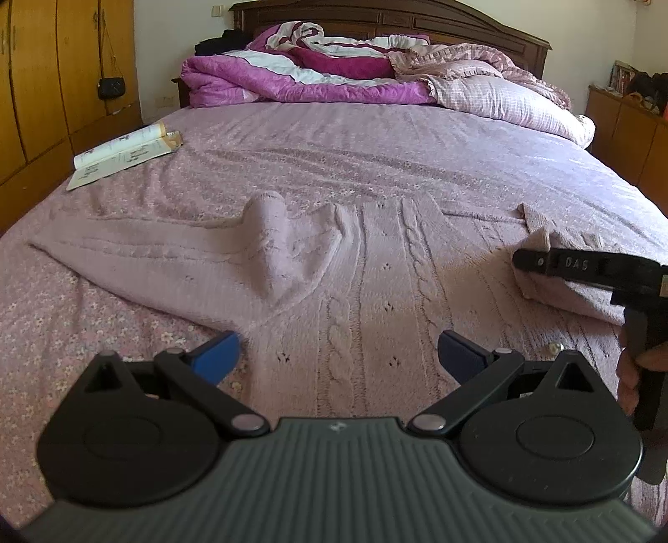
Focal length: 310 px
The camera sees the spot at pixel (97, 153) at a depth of 567 millimetres.
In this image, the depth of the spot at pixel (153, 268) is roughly 275 millimetres.
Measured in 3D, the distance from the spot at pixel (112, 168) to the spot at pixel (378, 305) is 630 millimetres.
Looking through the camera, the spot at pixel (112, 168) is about 519 millimetres away.
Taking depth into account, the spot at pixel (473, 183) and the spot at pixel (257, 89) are 916 millimetres apart.
